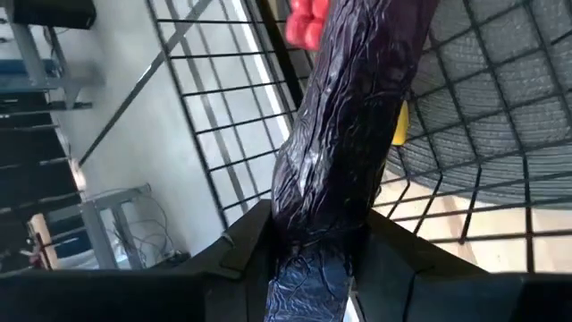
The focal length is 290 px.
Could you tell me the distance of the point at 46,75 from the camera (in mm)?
2624

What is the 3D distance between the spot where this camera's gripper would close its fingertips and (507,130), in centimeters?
15.8

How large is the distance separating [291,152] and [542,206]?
0.636 ft

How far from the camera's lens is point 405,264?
0.202ft

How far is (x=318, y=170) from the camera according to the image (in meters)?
0.078

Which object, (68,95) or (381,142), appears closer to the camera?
(381,142)

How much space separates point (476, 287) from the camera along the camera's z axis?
42 mm

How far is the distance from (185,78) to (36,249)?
1614 millimetres

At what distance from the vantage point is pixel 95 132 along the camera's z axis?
325.1cm

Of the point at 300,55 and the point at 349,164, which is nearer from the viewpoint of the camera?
the point at 349,164

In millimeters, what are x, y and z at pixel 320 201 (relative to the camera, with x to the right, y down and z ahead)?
(9, 10, 80)

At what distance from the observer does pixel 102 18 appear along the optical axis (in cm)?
253.7

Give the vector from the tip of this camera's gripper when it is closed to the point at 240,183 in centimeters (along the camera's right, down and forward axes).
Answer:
(-29.6, 10.4, 165.6)

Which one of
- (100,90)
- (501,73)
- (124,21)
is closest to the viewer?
(501,73)

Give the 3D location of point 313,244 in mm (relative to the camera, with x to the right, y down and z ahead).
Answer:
(7, 24, 84)

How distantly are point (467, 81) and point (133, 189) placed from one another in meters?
3.098

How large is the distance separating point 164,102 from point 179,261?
134.8 cm

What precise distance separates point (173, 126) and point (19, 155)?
2.671 meters

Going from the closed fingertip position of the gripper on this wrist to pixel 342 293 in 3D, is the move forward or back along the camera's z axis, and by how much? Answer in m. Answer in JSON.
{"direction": "back", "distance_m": 0.020}

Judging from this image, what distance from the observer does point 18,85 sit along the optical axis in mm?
2475

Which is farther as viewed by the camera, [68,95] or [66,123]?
[66,123]

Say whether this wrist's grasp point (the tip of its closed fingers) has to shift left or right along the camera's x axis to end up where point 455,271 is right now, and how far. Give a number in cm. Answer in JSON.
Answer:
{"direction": "right", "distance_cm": 2.4}

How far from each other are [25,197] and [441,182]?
4480 mm

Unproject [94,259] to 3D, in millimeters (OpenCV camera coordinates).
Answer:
(-1581, 786, 2340)

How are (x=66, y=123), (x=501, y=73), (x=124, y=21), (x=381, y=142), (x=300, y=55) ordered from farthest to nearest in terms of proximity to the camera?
(x=66, y=123)
(x=124, y=21)
(x=300, y=55)
(x=501, y=73)
(x=381, y=142)

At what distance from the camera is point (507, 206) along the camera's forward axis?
0.195 meters

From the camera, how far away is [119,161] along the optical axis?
9.841 ft
